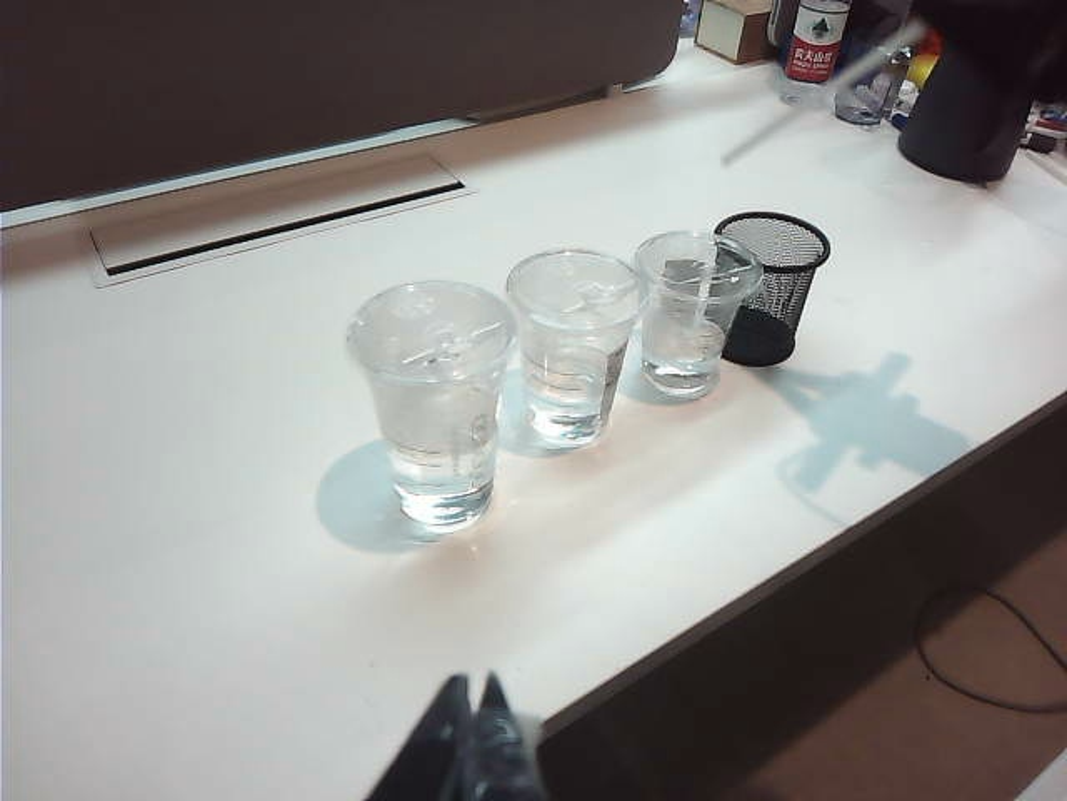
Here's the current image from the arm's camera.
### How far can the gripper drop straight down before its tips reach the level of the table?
12.3 inches

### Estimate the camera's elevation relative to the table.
16.0 inches

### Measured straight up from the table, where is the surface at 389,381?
5.6 inches

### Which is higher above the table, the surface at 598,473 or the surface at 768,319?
The surface at 768,319

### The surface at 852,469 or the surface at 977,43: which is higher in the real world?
The surface at 977,43

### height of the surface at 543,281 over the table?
4.8 inches

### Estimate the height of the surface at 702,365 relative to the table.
1.4 inches

